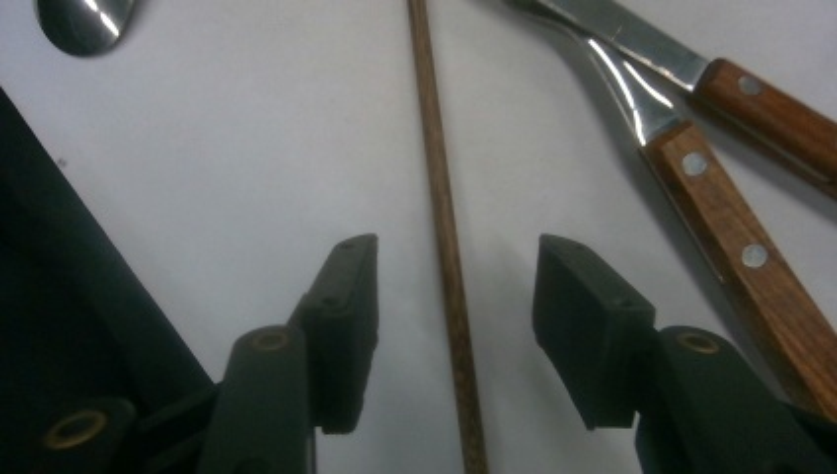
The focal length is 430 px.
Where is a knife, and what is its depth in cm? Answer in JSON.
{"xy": [693, 68], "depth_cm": 11.2}
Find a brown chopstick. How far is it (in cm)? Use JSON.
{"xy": [445, 237], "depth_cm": 12.3}
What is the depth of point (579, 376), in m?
0.078
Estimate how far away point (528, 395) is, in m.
0.119
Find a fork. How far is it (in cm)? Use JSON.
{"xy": [713, 198], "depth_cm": 10.6}
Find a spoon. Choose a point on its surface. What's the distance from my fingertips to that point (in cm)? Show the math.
Where the fingertips would meet: pixel (451, 262), depth ≈ 11.2 cm
Spoon: pixel (85, 22), depth ≈ 13.8 cm
Forward = object depth - fingertip depth = 13.8 - 11.2 = 2.6 cm
Right of the fingertips ≈ -11.6 cm
Down from the fingertips ≈ -7.6 cm
Total distance = sqrt(forward^2 + right^2 + down^2) = sqrt(2.6^2 + (-11.6)^2 + (-7.6)^2) = 14.1 cm
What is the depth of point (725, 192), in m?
0.106
